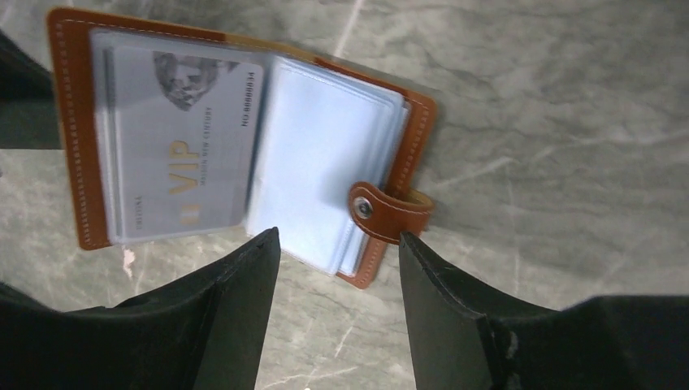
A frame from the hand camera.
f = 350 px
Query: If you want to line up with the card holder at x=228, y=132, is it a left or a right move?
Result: left
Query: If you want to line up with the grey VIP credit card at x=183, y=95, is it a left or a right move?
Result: left
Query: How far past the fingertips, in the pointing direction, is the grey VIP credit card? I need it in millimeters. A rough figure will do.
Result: 40
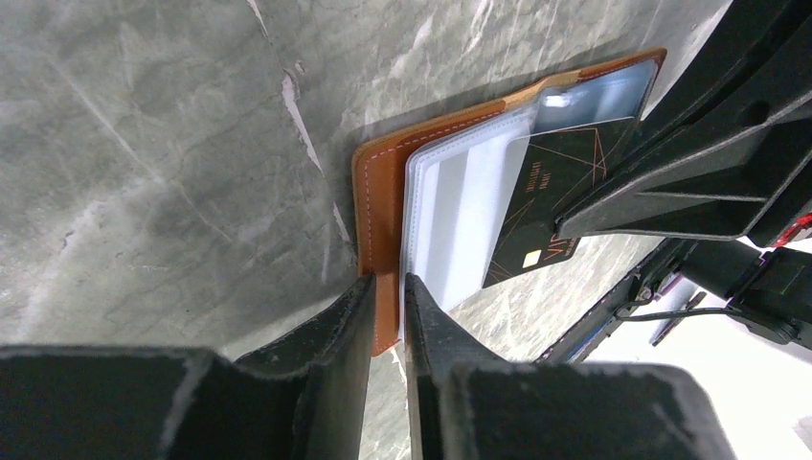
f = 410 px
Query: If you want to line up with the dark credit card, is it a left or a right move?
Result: right
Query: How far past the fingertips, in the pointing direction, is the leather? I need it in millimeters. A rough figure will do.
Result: 9
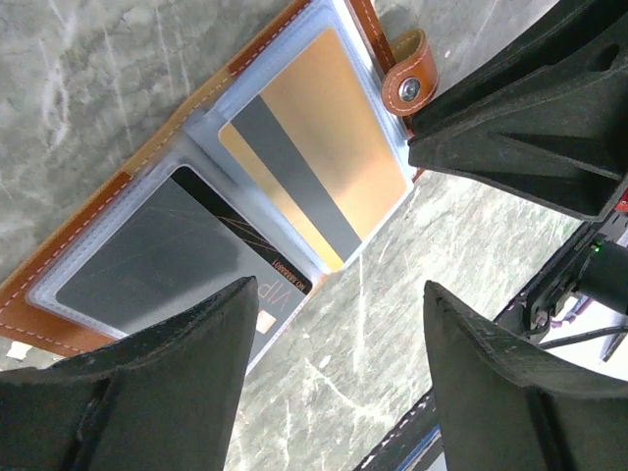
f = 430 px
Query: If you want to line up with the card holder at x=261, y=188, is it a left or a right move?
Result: left
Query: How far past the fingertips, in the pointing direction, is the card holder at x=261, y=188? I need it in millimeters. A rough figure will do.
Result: 27
